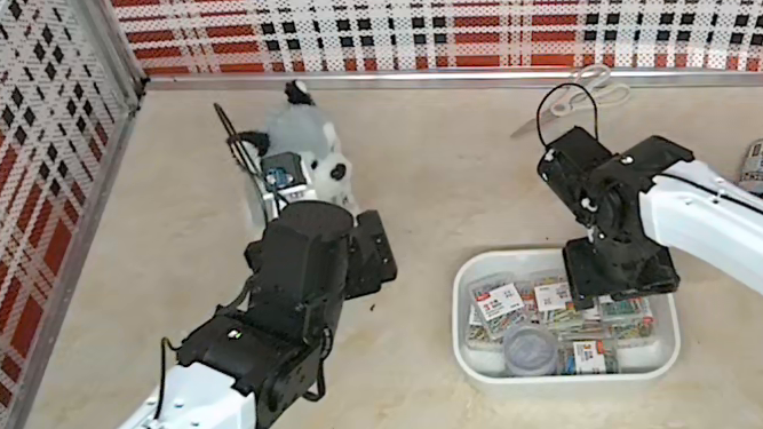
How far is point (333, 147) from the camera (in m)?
0.931
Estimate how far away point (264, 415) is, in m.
0.586
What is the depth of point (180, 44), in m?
1.234
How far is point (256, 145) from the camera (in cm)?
88.6
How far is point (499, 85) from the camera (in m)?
1.325
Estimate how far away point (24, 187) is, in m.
1.009
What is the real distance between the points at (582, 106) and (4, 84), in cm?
73.1
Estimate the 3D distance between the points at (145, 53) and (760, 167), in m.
0.888
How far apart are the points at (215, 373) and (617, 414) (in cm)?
49.0
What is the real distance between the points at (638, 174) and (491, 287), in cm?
32.4
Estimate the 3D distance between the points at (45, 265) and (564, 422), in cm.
67.4
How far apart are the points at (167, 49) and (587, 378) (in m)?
0.782
